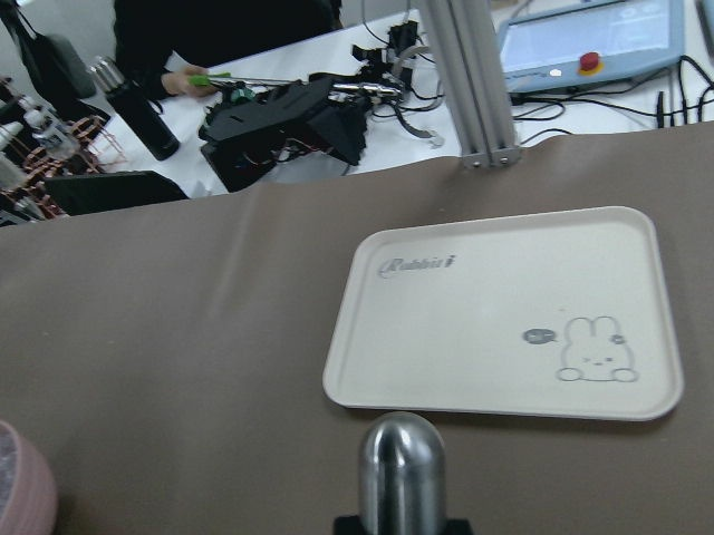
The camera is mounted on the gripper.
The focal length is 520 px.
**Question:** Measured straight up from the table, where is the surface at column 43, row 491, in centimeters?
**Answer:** It's 6.3 cm up.

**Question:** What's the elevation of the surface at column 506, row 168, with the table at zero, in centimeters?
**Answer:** Its height is 0.0 cm.

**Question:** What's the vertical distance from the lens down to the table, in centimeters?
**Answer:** It's 42.3 cm up.

